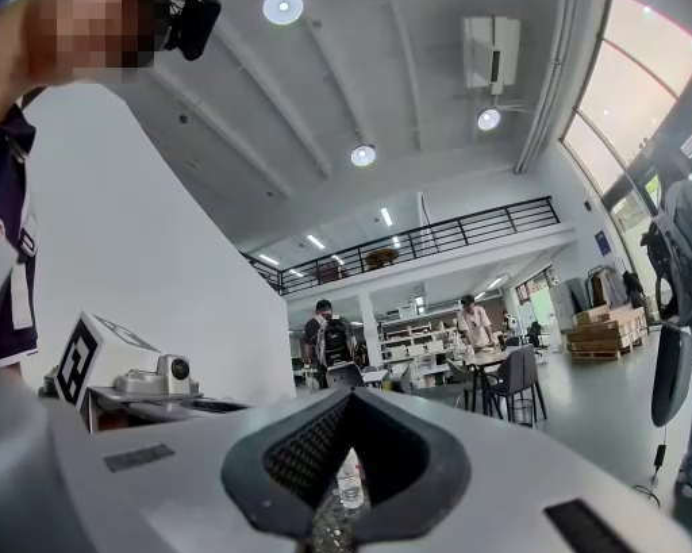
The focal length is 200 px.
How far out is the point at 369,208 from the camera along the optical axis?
5851mm

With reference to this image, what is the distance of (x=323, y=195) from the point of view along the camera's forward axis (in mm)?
5471

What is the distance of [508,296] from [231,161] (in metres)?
8.73

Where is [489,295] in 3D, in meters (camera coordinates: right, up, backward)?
(4.622, -0.577, -5.673)

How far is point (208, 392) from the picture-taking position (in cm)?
142.0

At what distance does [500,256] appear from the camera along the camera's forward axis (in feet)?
11.37

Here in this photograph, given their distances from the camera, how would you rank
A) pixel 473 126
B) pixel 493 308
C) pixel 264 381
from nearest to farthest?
pixel 264 381, pixel 473 126, pixel 493 308

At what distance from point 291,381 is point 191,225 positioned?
2323 millimetres

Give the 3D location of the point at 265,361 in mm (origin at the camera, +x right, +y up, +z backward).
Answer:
(-980, -1021, -2270)

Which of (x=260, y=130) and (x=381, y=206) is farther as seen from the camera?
(x=381, y=206)

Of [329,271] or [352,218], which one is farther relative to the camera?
[352,218]

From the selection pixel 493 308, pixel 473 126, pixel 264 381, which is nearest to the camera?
pixel 264 381

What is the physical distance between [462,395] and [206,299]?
3.68m

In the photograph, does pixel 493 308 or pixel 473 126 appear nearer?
pixel 473 126

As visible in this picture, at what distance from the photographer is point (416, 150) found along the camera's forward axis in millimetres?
4653

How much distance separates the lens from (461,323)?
8.207ft

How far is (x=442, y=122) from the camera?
3.82 meters

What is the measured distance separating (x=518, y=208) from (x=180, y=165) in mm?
8234

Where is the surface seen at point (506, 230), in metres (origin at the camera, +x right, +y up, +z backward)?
(3.546, 1.063, -3.761)

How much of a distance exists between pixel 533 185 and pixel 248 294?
6412 mm

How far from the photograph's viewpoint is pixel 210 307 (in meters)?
1.75

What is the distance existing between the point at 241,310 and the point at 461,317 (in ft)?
9.16

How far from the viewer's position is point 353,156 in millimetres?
3722
